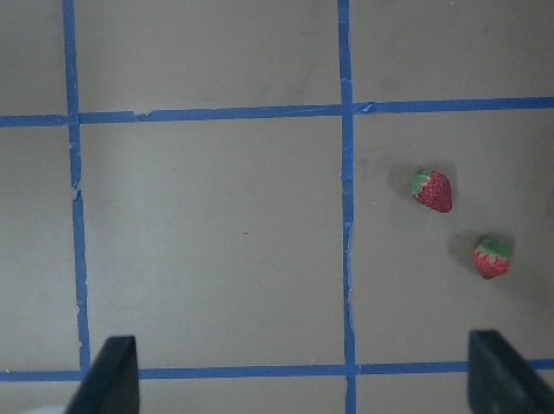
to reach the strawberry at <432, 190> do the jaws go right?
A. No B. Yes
B.
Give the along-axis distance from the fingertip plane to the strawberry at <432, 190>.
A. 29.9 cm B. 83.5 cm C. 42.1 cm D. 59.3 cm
A.
